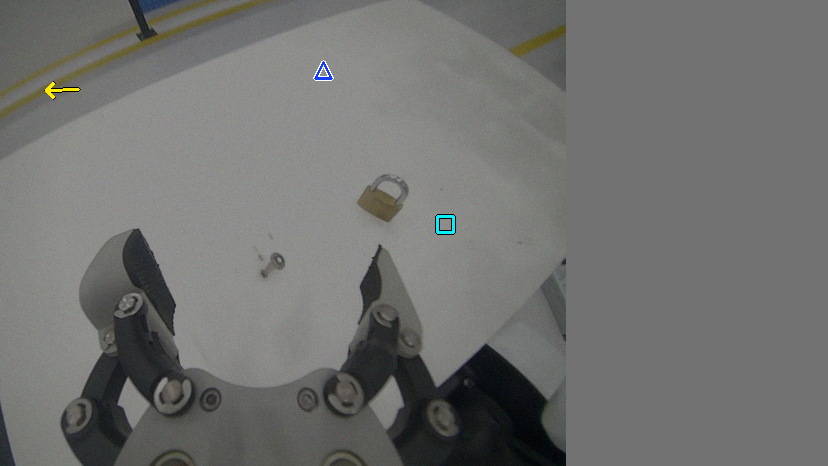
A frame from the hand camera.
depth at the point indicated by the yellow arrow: 128.4 cm
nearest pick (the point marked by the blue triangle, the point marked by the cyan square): the point marked by the cyan square
